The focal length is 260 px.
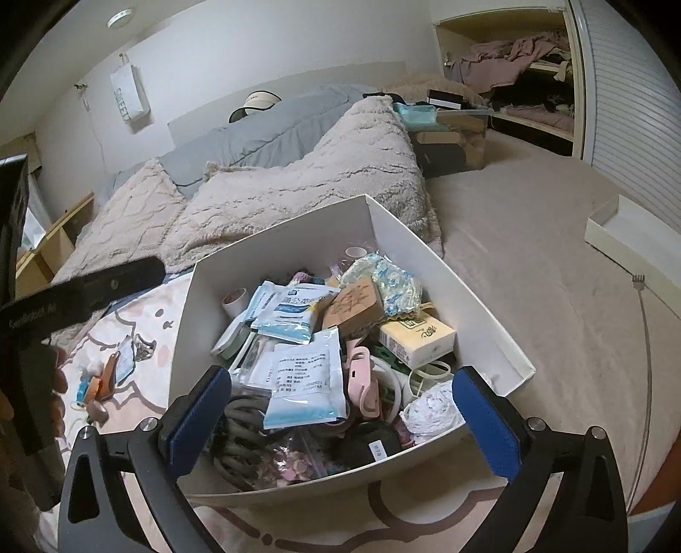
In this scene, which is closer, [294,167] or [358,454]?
[358,454]

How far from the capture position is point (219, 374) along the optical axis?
0.319 feet

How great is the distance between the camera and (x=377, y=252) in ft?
1.207

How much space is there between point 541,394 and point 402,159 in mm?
420

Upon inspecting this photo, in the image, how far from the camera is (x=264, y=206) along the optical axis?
496mm

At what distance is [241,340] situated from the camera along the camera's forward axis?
293mm

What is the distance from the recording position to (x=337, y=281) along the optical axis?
0.368 metres

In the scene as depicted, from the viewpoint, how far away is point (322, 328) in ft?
0.848

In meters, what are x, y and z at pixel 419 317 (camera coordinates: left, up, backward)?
(-0.076, -0.025, -0.254)

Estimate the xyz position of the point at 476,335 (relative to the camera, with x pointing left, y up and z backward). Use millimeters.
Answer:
(-107, -35, -190)

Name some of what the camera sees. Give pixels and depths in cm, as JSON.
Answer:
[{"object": "crammed white box", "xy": [273, 238], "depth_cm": 34.9}, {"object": "heaped packets", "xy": [307, 383], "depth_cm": 20.0}]

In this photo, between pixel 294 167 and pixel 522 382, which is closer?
pixel 522 382

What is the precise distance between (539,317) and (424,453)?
26.2cm

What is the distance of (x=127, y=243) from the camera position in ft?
1.894

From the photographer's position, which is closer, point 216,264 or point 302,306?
point 302,306

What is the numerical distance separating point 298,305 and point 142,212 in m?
0.712

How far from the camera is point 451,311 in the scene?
0.223 metres

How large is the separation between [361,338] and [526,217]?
1.495 feet
